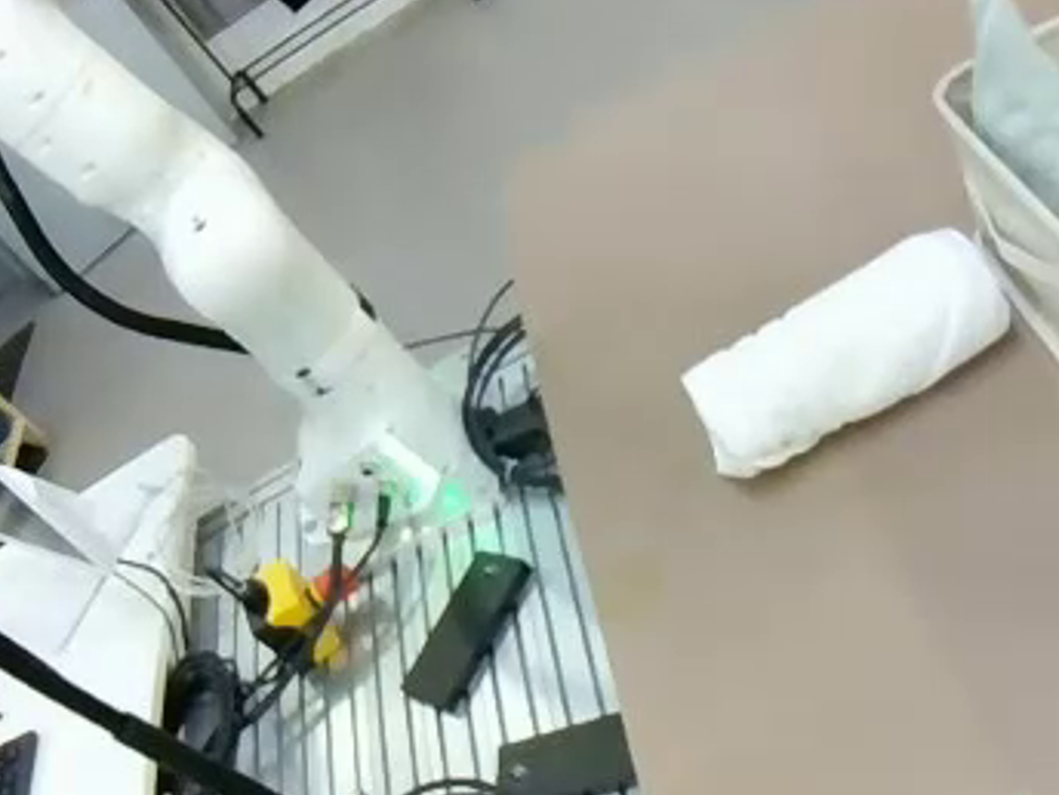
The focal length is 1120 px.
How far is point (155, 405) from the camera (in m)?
3.171
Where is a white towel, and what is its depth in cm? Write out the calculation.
Position in the image: (863, 346)
Endpoints: (712, 436), (992, 268)
Span in pixels = √((992 − 712)² + (436 − 268)²) = 327 px
Physical span ≈ 20.7 cm
Depth = focal length × physical span ÷ span in pixels = 1120 × 20.7 ÷ 327 = 70.9 cm
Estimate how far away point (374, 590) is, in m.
1.058
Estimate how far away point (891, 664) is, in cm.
62.1
